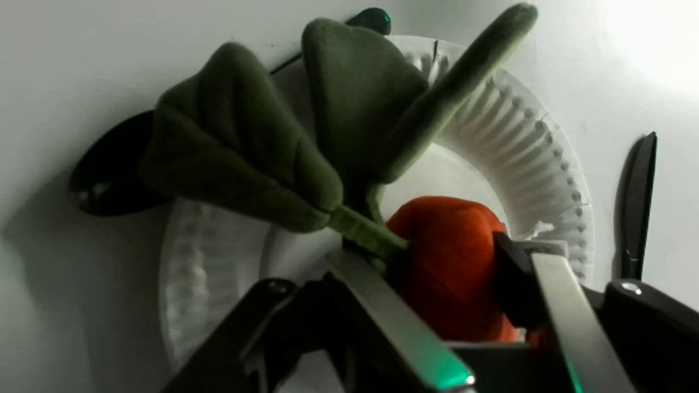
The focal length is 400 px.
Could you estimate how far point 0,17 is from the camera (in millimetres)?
154

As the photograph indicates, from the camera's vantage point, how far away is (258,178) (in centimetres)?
11.7

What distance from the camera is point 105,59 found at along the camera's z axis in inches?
6.49

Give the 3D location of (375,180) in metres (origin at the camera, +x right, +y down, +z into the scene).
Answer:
(0.008, -0.006, 0.141)

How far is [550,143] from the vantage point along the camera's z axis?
206 millimetres

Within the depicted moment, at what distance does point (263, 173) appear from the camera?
117 millimetres

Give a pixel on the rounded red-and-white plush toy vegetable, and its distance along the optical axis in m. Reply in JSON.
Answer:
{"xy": [448, 245], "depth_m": 0.130}

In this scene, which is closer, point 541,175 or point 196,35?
point 196,35

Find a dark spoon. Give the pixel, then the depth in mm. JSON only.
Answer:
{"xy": [112, 169], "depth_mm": 154}

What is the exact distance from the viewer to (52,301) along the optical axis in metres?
0.166

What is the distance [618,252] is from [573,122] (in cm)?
8.8

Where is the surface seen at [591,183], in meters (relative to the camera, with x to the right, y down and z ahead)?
(0.143, -0.009, 0.239)

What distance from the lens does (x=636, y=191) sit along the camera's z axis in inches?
9.65

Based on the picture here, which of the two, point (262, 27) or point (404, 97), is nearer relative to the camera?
point (404, 97)

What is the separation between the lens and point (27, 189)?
161mm

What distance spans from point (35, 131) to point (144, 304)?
0.273ft

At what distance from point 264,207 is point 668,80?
0.269m

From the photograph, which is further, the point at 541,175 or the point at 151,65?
the point at 541,175

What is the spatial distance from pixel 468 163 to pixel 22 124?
0.200m
